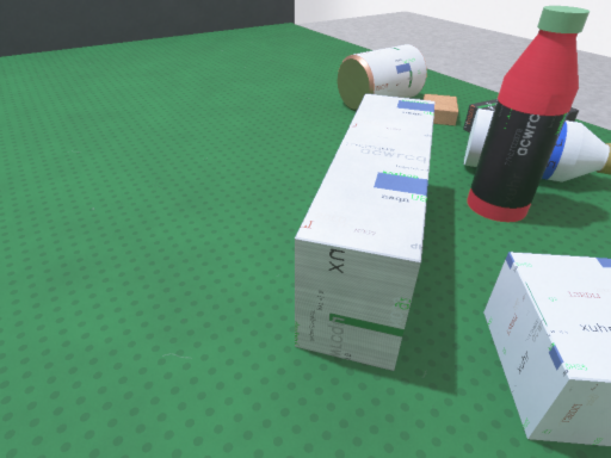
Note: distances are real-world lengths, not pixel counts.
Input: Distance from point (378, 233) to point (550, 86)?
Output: Around 199 mm
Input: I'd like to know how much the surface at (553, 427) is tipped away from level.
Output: Around 90 deg
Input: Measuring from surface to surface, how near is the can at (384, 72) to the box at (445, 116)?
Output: Around 14 mm
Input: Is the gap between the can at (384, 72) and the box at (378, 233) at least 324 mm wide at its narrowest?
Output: Nope
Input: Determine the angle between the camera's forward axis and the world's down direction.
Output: Around 53 deg
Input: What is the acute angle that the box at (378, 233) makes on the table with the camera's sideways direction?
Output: Around 74 deg
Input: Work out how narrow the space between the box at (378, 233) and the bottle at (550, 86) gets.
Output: Around 48 mm
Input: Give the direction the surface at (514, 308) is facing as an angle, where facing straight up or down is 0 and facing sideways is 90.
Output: Around 90 deg
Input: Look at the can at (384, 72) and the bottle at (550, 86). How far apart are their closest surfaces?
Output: Around 202 mm
